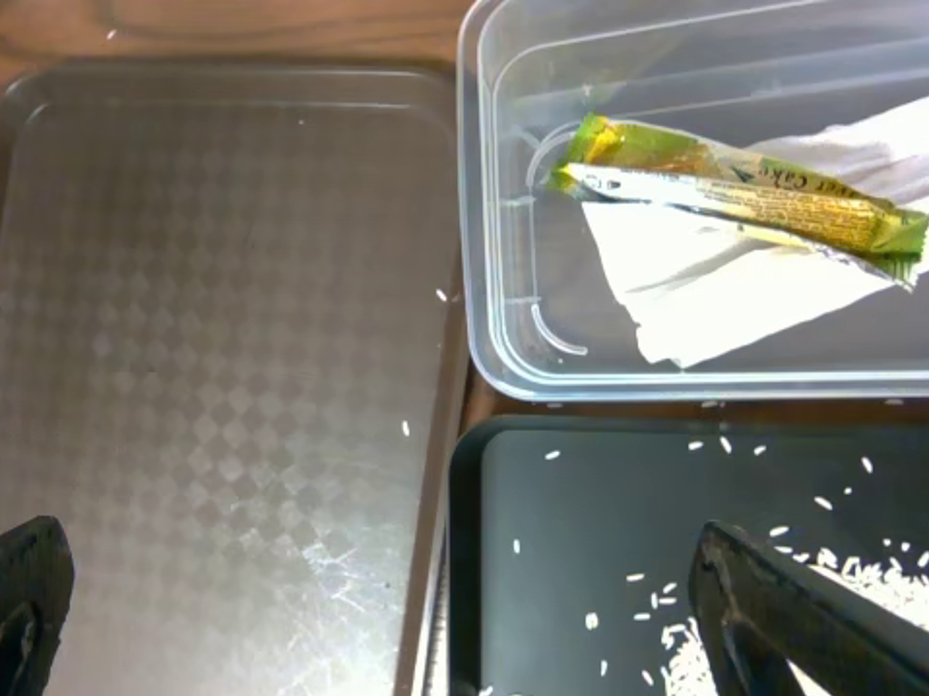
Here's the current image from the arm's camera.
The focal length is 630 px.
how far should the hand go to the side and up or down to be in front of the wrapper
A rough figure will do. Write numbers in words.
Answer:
Fourteen centimetres to the right, three centimetres up
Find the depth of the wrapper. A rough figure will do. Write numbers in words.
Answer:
Twenty-four centimetres
